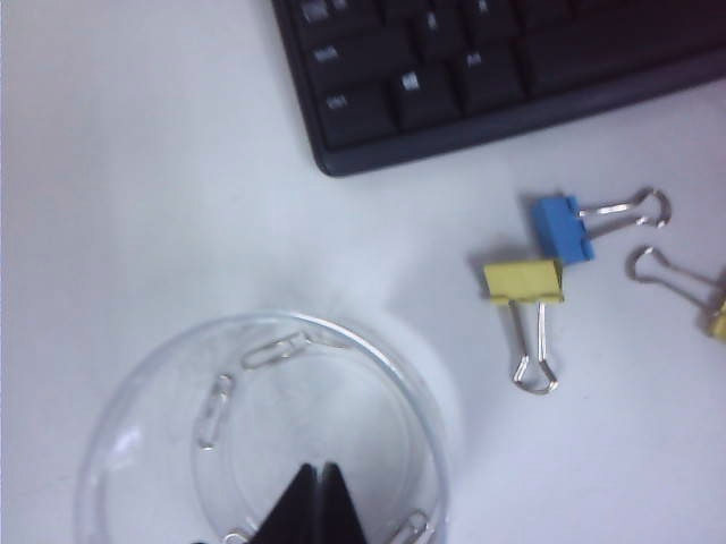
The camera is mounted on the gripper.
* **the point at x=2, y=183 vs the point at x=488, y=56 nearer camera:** The point at x=488, y=56.
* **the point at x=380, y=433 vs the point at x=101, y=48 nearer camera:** The point at x=380, y=433.
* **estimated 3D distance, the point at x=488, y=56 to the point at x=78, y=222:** 18.2 cm.
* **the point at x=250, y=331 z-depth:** 20.7 cm.
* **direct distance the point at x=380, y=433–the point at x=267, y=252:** 8.5 cm.
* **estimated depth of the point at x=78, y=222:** 22.4 cm.
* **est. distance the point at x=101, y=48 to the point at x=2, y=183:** 7.5 cm.
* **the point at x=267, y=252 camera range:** 21.1 cm.
